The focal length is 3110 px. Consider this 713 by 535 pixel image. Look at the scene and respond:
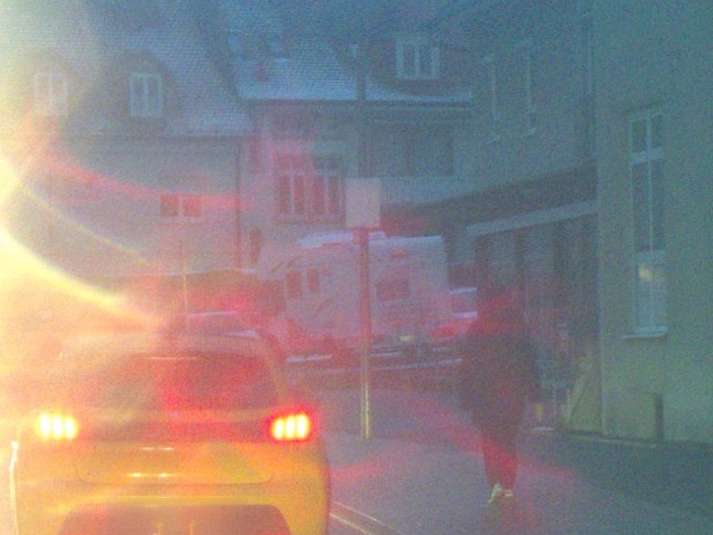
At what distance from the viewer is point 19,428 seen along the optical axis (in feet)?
51.9

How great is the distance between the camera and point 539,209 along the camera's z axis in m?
55.2

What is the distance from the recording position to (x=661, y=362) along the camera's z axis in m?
34.1

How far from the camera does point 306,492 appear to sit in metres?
15.9

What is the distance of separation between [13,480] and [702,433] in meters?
17.3

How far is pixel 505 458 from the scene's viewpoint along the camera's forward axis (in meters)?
24.3

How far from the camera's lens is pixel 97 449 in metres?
15.9

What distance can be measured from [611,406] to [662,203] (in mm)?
4063

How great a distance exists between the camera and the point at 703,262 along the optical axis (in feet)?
107

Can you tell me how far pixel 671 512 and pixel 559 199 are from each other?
3097 centimetres

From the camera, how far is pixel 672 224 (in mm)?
34148

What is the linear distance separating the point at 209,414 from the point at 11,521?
1140 millimetres

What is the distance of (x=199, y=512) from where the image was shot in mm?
15822

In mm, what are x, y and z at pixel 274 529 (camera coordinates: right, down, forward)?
(-419, 1328, 15858)

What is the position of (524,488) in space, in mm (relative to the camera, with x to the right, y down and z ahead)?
(1306, 1701, 24139)

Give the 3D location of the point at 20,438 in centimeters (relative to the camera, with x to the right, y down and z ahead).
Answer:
(-170, 86, 1577)
